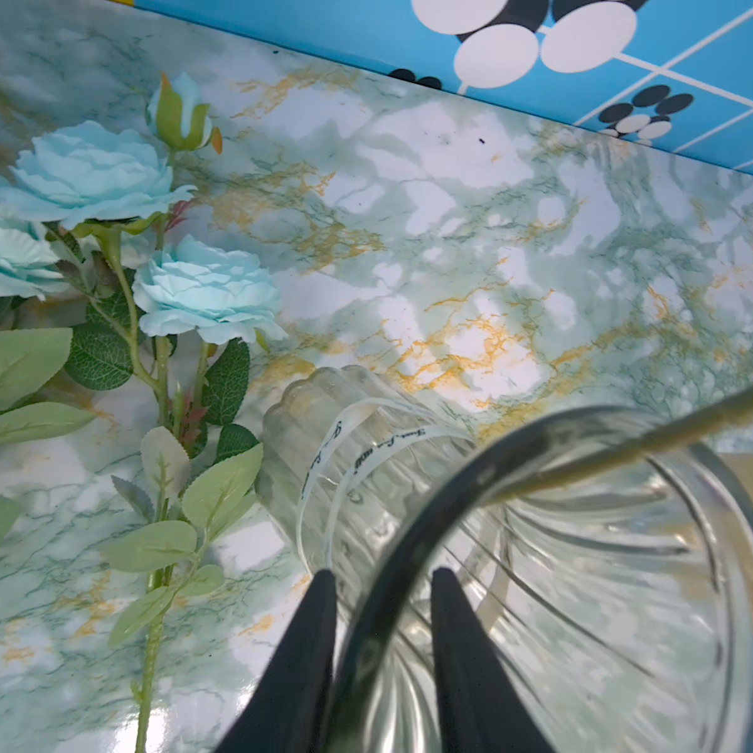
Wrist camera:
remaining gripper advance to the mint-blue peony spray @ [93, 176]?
Approx. 118 mm.

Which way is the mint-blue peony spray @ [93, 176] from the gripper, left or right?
Left, as far as I can tell.

